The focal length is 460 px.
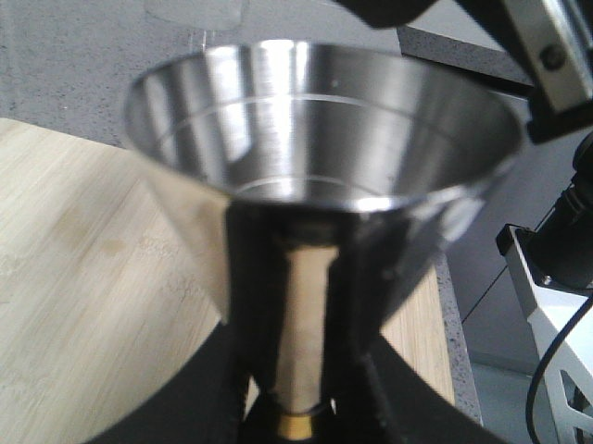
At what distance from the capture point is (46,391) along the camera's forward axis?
16.9 centimetres

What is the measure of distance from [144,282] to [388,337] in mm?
119

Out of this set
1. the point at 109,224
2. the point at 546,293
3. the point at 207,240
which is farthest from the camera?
the point at 546,293

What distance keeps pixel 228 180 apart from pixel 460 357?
18.6cm

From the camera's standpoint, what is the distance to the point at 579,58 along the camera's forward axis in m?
0.083

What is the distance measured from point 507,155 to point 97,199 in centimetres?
22.1

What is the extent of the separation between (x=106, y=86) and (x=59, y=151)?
11.8 centimetres

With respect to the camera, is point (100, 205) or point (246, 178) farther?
point (100, 205)

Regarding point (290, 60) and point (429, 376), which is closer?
point (290, 60)

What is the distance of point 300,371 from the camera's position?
0.235 ft

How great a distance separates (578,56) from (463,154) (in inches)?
1.02

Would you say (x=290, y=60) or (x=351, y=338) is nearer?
(x=351, y=338)

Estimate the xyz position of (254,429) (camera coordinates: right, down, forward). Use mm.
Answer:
(-6, 31, 63)

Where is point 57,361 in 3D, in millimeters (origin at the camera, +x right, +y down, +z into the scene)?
(-93, 61, 179)

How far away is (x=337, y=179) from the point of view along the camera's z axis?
0.116 metres

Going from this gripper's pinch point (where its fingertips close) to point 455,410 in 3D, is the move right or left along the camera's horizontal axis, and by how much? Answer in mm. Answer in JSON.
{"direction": "right", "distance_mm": 23}

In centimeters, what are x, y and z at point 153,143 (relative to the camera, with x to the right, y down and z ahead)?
(-2.6, -1.1, 8.3)

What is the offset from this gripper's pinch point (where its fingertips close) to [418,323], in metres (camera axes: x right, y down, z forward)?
(0.062, 0.028, 0.115)

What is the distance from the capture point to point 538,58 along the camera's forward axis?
87mm

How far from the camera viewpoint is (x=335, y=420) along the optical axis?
0.224ft

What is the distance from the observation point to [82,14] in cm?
45.7

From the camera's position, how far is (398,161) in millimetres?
108

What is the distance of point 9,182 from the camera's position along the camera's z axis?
243 mm

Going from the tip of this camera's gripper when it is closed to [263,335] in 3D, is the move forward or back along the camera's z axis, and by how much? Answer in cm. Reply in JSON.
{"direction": "back", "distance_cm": 4.7}

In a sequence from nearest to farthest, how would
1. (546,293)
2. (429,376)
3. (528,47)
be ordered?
(528,47)
(429,376)
(546,293)

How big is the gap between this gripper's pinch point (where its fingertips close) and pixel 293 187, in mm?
37

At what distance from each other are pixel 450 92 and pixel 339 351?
0.059 metres
